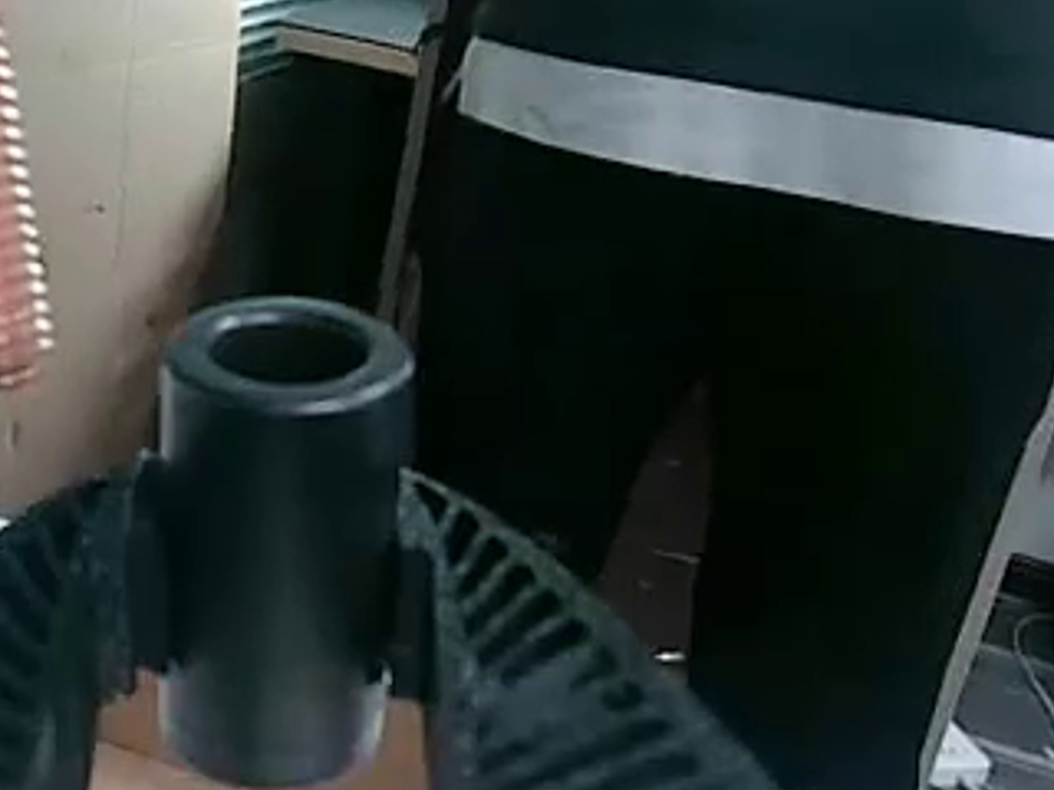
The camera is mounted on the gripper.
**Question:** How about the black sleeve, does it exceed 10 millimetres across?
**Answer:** yes

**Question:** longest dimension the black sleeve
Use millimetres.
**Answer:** approx. 46 millimetres

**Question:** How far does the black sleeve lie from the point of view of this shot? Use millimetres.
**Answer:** approx. 128 millimetres

